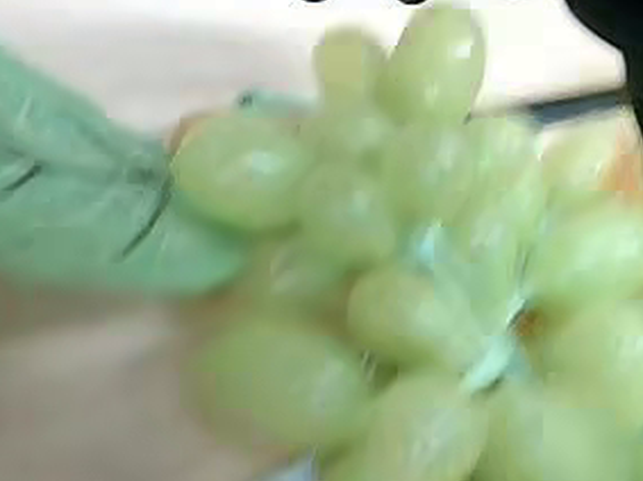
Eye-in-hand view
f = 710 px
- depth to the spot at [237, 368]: 16 cm
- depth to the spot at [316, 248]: 15 cm
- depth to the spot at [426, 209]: 15 cm
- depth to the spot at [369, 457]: 14 cm
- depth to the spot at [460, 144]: 15 cm
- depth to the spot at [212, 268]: 16 cm
